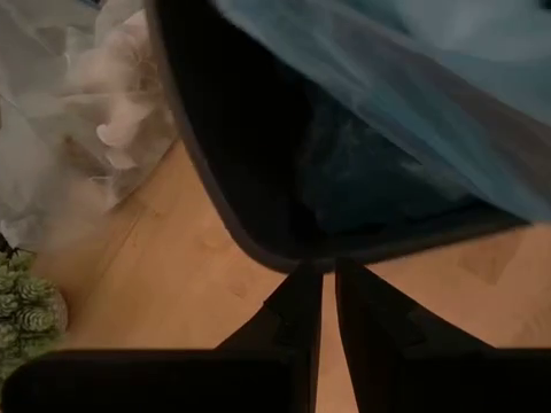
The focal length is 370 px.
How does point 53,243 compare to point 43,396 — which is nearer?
point 43,396

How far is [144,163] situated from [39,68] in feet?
0.502

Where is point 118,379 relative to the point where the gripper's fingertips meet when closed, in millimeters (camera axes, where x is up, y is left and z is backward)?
(3, 32, 72)

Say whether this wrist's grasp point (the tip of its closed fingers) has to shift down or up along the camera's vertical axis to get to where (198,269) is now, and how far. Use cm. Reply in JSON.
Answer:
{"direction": "down", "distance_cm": 5.0}

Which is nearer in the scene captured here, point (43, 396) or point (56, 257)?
point (43, 396)

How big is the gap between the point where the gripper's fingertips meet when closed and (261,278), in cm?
30.5

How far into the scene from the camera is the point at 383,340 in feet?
0.214

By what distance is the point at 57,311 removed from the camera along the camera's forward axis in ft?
1.205

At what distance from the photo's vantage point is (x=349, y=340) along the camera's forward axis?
0.296 ft

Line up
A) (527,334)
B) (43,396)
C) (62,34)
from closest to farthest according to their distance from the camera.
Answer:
(43,396), (527,334), (62,34)

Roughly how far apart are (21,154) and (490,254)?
49.8 centimetres

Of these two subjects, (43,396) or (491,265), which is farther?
(491,265)

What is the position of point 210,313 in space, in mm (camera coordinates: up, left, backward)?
(-118, 70, -410)

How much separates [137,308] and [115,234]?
8.8cm

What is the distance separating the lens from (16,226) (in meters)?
0.399

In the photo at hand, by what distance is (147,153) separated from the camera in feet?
1.354

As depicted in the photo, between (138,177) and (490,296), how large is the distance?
15.51 inches

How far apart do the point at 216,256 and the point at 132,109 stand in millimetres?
175

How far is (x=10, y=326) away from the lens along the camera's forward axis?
1.063 ft

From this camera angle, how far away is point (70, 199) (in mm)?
406

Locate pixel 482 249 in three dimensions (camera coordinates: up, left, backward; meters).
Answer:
(-0.045, -0.215, -0.371)

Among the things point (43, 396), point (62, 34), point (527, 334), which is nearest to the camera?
point (43, 396)

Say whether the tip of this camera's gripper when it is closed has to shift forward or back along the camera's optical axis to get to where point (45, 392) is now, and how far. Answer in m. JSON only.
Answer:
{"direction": "back", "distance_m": 0.071}

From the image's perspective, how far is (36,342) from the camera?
0.335m

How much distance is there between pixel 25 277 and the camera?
0.351 meters

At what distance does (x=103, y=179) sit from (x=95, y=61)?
0.117 meters

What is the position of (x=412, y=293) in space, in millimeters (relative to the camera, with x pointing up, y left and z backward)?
(-91, -144, -379)
